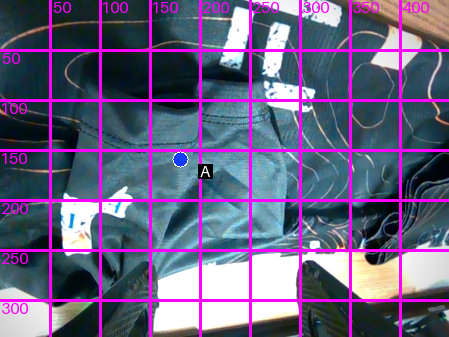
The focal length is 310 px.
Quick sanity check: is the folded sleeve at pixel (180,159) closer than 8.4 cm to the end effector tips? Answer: Yep
